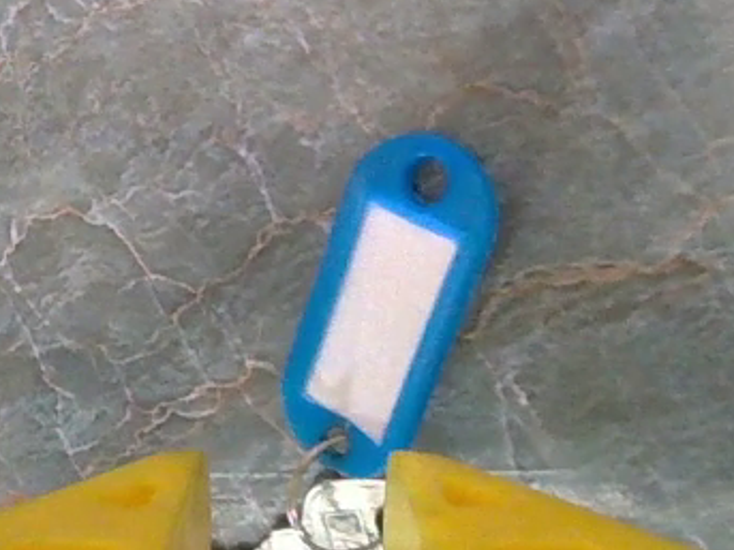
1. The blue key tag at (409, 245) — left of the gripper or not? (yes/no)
no
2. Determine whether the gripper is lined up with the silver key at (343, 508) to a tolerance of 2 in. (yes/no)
yes
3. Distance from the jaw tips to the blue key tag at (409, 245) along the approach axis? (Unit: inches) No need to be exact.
1 in
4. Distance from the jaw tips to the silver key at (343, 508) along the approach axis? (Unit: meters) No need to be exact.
0.02 m
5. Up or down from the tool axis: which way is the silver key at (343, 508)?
down
